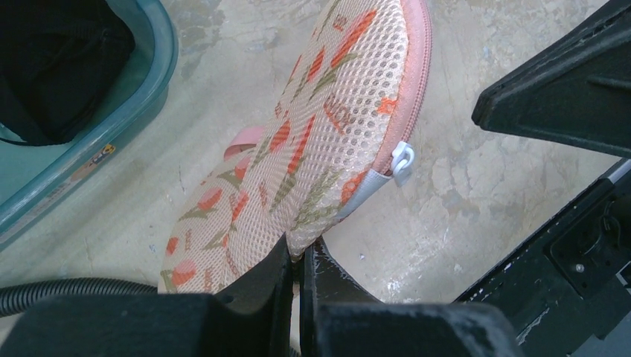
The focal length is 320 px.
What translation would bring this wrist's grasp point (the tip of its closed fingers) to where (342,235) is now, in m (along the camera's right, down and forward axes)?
(0.031, 0.032, 0.192)

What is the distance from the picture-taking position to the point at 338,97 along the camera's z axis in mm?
108

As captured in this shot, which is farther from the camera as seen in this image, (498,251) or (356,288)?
(498,251)

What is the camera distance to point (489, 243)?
1.173 ft

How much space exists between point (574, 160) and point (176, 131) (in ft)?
1.53

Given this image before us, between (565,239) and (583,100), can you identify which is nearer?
(583,100)

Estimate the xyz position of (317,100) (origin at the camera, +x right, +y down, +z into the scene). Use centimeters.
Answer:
(-0.1, -3.0, 11.9)

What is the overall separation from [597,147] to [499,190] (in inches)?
10.63

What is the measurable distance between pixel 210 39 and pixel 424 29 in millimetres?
317

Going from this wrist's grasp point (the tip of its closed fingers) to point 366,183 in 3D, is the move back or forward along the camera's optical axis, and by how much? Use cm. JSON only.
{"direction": "back", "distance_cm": 4.6}

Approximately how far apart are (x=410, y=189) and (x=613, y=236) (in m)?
0.24

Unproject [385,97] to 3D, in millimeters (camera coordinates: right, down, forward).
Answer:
(20, -26, 99)

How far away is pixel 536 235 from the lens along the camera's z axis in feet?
1.20

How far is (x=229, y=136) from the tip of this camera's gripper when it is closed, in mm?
226

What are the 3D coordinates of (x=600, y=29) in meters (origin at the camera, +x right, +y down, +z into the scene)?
(0.099, -0.054, 0.112)

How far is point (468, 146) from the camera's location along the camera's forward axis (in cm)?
37.3

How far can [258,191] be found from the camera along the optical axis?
0.15 meters

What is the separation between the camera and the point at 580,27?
120 mm

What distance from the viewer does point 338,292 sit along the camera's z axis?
8.2 cm

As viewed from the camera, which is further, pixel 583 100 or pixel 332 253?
pixel 332 253

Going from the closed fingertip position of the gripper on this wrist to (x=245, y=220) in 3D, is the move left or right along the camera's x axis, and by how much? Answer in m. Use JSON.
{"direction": "left", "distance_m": 0.028}

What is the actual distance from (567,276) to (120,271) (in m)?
0.47

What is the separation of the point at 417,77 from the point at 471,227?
0.30 meters

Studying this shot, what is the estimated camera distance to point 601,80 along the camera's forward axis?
108 mm

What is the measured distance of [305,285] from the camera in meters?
0.09

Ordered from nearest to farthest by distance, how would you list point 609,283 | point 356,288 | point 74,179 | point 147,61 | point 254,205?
1. point 356,288
2. point 254,205
3. point 74,179
4. point 147,61
5. point 609,283

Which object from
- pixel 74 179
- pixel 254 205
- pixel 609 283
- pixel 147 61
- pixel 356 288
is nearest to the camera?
pixel 356 288
